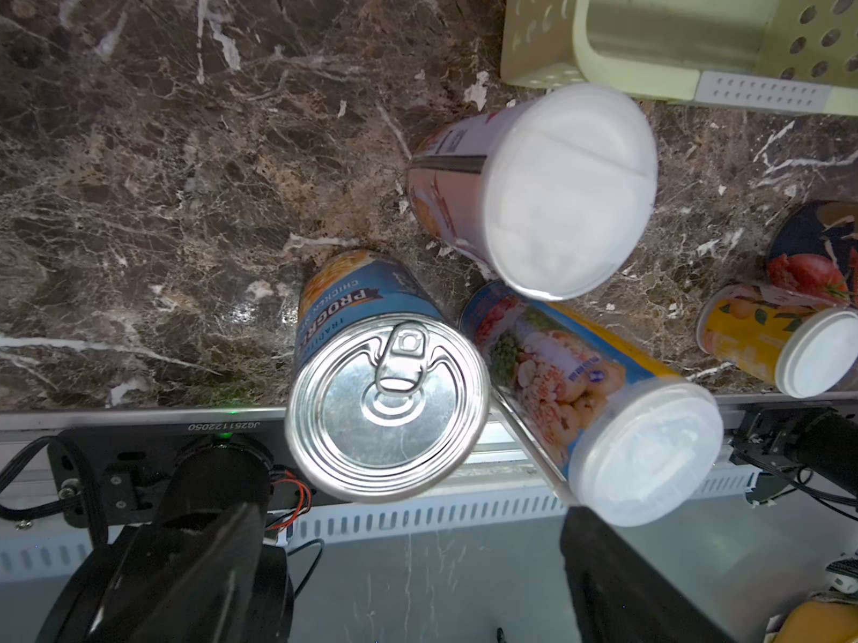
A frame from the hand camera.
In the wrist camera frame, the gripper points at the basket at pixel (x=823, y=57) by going up.
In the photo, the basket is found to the right of the gripper.
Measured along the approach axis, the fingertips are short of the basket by 206 mm.
